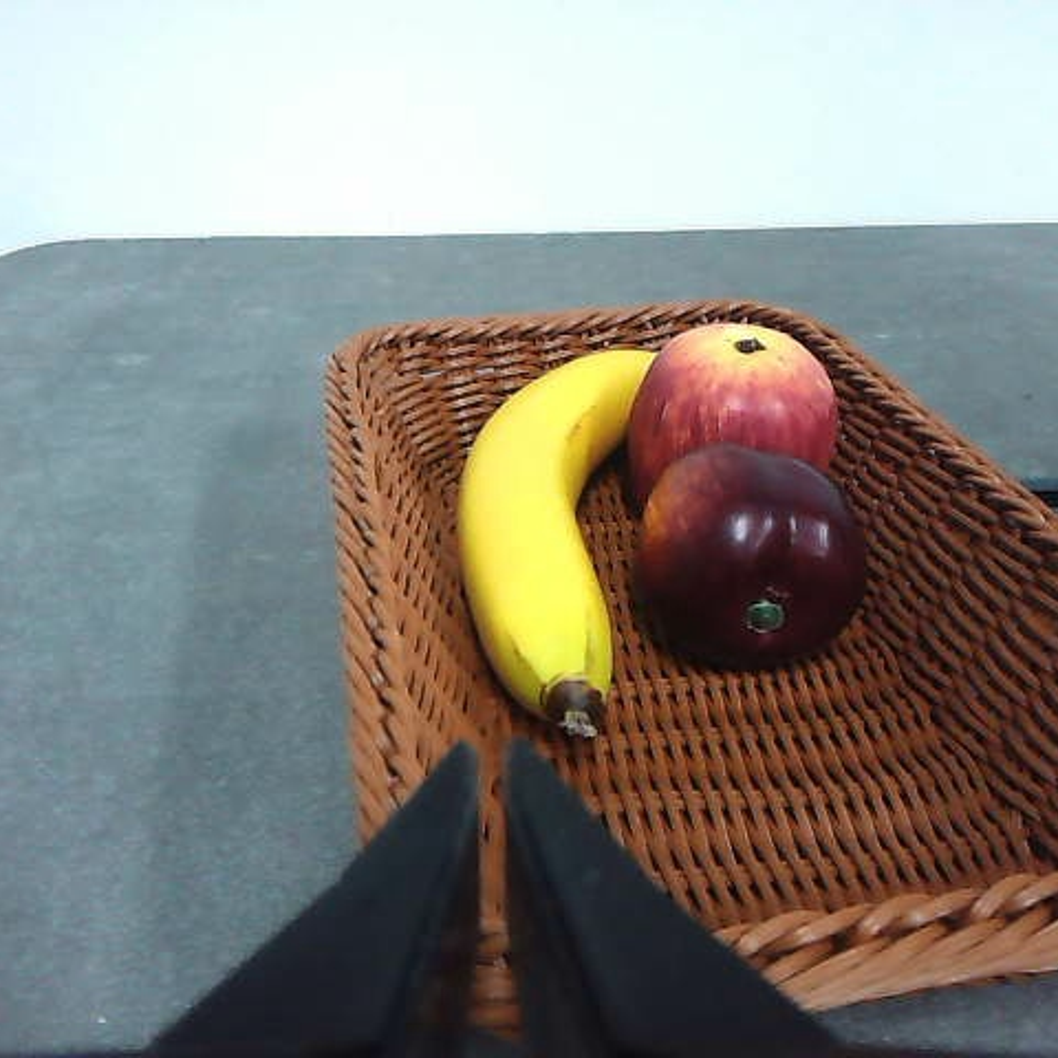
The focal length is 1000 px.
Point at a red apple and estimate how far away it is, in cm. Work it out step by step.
Position in the image: (737, 384)
Edge pixels: (629, 426), (830, 383)
Size in pixels = √((830 − 629)² + (426 − 383)²) = 206 px
Physical size ≈ 6.6 cm
Distance from the camera = focal length × physical size / size in pixels = 1000 × 6.6 / 206 = 32.0 cm
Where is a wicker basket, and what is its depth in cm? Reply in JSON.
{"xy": [940, 803], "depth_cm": 25.6}
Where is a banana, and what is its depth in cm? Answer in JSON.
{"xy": [536, 605], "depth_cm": 26.5}
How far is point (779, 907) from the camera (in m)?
0.229
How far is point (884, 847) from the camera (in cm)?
24.4
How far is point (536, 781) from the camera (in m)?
0.108
